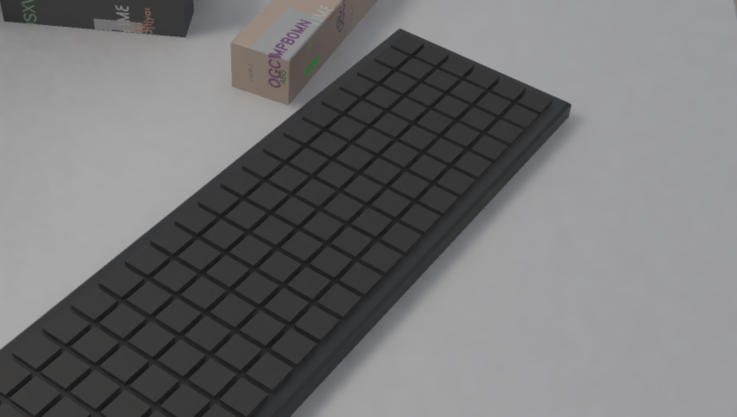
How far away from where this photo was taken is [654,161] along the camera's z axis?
0.691 metres

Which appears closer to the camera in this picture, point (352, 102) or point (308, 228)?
point (308, 228)

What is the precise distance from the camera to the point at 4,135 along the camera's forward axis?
671 mm

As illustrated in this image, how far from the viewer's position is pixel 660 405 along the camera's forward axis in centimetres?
55.5

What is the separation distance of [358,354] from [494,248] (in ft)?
0.358

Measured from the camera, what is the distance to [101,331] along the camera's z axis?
1.789ft

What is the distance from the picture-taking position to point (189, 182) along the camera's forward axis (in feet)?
2.137

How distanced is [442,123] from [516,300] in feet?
0.429

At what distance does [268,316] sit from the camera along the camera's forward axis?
55.9 centimetres

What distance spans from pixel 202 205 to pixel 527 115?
0.208 meters

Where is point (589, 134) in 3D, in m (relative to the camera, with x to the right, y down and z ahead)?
(0.139, -0.047, 0.706)

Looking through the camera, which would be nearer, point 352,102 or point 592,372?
point 592,372

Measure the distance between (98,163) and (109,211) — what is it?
0.042 meters

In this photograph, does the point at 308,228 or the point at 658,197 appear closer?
the point at 308,228

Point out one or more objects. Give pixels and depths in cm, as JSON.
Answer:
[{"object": "keyboard", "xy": [287, 248], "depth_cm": 59.4}]

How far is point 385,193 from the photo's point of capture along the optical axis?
2.066 feet

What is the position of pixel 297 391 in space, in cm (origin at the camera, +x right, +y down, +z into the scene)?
(-3.3, 8.6, 53.1)

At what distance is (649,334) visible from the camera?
23.16 inches
